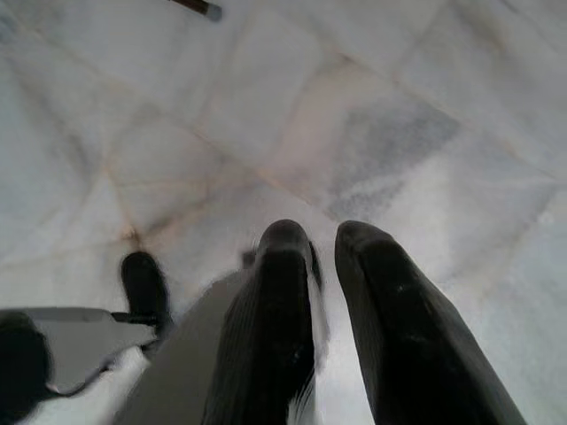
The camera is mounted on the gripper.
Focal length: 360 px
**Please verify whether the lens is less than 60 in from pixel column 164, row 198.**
Yes.

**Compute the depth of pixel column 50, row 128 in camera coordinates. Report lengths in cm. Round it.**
68 cm.

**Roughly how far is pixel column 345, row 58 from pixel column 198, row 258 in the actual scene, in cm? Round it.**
44 cm.

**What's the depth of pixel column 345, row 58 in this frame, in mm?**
621 mm.

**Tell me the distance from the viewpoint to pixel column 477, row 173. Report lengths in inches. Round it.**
23 in.

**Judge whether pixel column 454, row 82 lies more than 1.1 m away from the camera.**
No.

